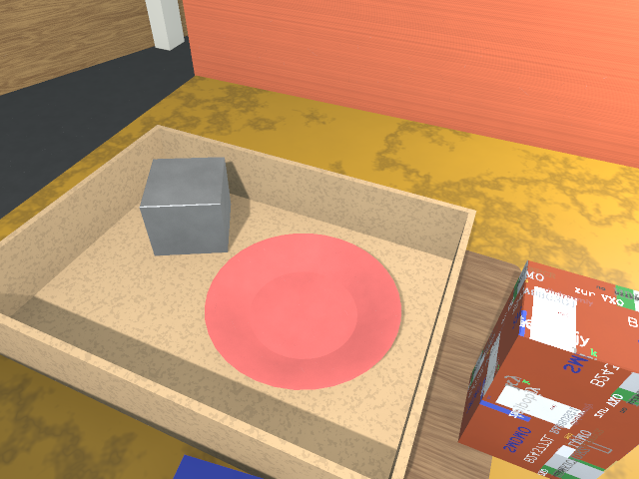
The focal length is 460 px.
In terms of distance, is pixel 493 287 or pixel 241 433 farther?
pixel 493 287

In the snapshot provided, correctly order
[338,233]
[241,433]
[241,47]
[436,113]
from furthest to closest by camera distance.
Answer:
[241,47], [436,113], [338,233], [241,433]

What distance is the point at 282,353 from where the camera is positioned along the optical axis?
0.429m

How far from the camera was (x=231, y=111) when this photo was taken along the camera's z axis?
769 millimetres

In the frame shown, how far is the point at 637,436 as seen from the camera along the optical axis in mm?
292

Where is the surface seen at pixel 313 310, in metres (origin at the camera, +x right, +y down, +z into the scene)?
(-0.007, 0.072, 0.466)

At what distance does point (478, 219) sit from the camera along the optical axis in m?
0.589

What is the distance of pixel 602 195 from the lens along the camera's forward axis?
2.075ft

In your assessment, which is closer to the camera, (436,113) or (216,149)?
(216,149)

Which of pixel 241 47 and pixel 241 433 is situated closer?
pixel 241 433

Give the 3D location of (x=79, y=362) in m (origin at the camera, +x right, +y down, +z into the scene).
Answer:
(-0.181, 0.093, 0.349)

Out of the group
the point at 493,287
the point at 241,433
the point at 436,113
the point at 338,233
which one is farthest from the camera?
the point at 436,113

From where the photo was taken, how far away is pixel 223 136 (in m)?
0.713

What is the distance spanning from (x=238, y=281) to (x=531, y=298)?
28.6 centimetres

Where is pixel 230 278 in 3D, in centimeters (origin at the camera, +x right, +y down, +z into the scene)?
(-9.2, 4.1, 47.5)

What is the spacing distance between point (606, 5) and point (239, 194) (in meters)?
0.521

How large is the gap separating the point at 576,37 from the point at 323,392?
1.858 feet

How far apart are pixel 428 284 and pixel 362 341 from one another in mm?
112

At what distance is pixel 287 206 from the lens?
577 mm

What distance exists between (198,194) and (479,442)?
0.351m

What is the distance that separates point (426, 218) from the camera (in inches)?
19.82

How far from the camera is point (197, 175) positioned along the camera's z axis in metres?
0.510

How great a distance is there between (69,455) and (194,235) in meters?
0.231
